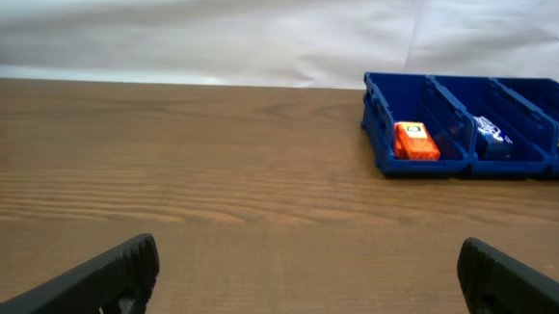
**Is the tray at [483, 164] less than 77 centimetres from the gripper's fingertips?
[a] Yes
[b] No**
a

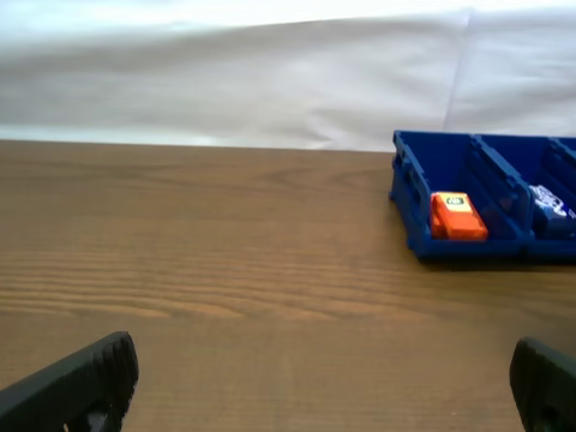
**Is the tray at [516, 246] less than 20 centimetres from the gripper's fingertips?
[a] Yes
[b] No**
b

